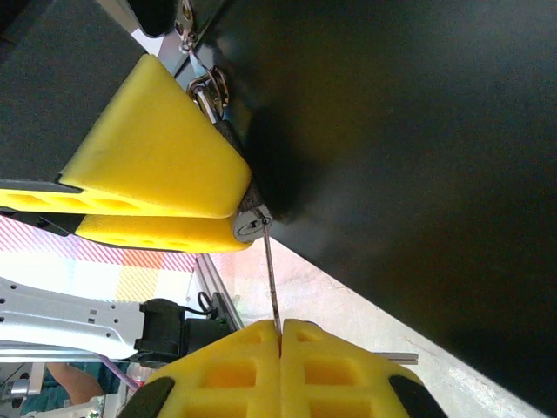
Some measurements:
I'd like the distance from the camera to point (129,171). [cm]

roughly 7.9 cm

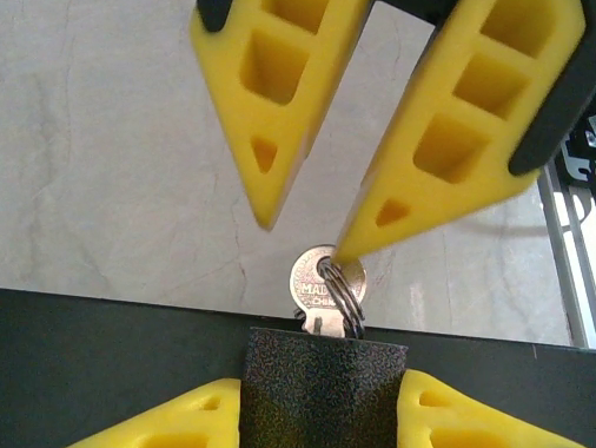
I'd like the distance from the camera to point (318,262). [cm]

roughly 9.9 cm

